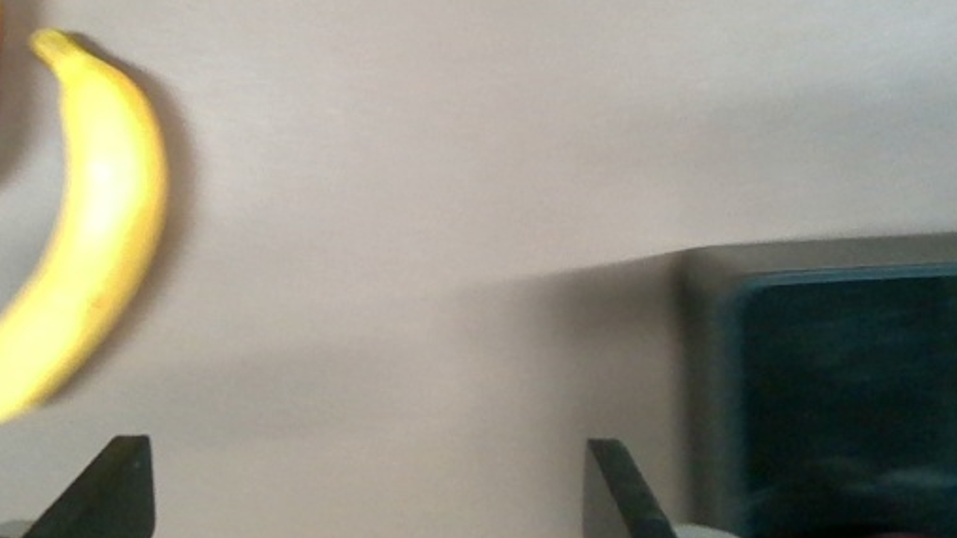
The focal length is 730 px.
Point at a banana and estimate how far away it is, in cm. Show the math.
Pixel: (82, 285)
Opposite edges: (33, 406), (112, 66)
Size in pixels = sqrt((112 - 33)^2 + (406 - 66)^2) = 349 px
Real size: about 16.3 cm
Depth = focal length * real size / size in pixels = 730 * 16.3 / 349 = 34.1 cm
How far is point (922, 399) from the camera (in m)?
0.311
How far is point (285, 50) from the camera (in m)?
0.336
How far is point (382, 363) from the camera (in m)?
0.344
